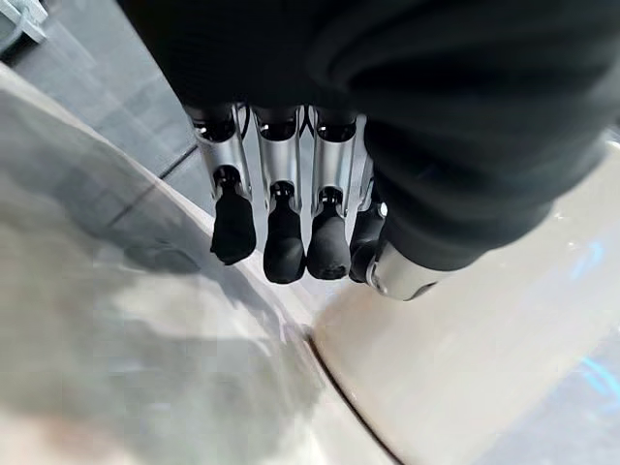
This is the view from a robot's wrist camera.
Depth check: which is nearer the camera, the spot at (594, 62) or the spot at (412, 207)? The spot at (594, 62)
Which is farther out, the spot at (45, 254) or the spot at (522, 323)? The spot at (522, 323)
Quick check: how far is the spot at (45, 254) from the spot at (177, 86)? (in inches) 1.8 inches
